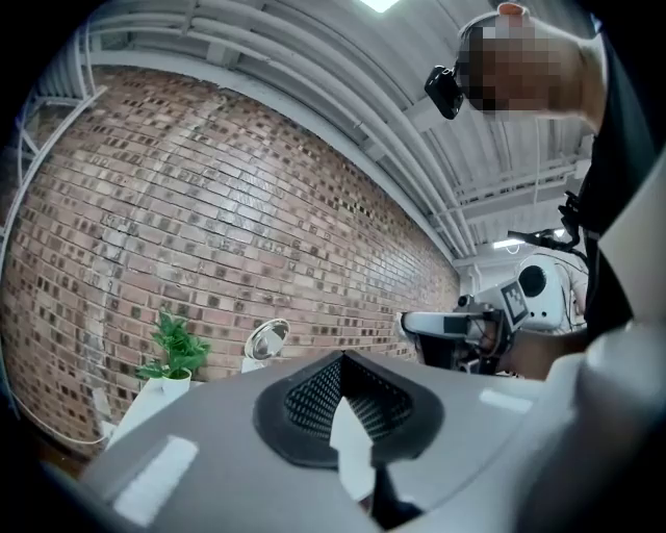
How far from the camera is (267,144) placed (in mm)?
752

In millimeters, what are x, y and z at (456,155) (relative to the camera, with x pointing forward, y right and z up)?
(1332, 1416, 1332)

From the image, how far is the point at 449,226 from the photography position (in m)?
2.05

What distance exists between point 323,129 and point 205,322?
5.021 feet

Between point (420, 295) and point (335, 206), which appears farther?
point (420, 295)

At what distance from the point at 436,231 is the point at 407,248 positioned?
4.044 ft

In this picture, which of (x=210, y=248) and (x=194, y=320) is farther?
(x=210, y=248)

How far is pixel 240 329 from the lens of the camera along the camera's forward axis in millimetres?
584

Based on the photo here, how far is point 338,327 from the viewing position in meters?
0.89

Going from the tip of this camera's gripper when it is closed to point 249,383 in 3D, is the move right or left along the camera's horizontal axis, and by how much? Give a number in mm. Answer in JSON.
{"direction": "left", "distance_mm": 49}

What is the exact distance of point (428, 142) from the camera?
4.202ft

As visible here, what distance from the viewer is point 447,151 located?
1321 millimetres

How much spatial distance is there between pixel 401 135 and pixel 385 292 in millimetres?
1454

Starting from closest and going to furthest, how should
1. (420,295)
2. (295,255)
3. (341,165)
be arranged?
(295,255) < (341,165) < (420,295)

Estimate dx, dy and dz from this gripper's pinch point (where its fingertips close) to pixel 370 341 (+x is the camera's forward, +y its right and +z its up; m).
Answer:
(0.922, 0.240, -0.461)

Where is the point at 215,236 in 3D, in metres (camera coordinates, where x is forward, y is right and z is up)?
(0.569, -0.511, 0.137)

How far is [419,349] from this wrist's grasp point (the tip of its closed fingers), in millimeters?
139

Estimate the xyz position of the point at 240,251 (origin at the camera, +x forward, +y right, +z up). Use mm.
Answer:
(630, -418, 77)

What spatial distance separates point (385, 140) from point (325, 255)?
116.1cm

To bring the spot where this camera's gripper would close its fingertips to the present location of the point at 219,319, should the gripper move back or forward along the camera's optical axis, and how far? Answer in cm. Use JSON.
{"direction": "forward", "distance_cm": 42.8}

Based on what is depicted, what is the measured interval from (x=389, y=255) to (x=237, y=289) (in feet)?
3.76

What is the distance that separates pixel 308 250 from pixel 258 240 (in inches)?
10.41

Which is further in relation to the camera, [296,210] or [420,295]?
[420,295]

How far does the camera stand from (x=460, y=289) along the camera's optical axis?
9.554 feet

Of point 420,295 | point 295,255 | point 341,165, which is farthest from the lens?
point 420,295

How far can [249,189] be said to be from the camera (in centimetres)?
67.4

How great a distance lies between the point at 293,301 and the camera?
74.8cm
